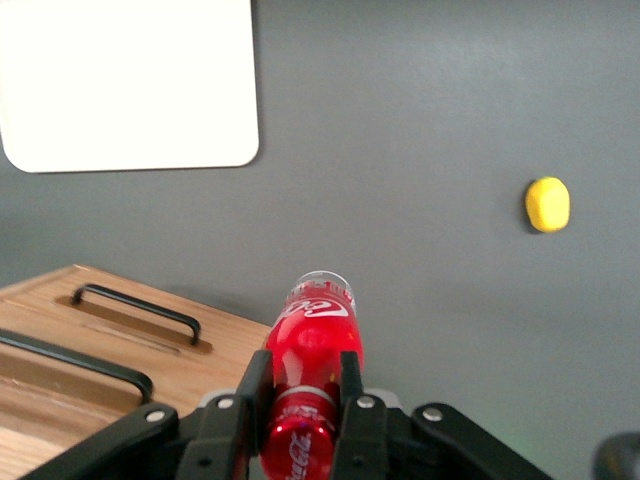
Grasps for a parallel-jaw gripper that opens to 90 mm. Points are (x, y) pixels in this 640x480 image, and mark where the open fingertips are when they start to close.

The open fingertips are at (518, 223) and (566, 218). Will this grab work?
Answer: Yes

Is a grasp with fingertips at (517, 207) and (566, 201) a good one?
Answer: Yes

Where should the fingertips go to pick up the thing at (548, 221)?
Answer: [[535, 233], [540, 174]]

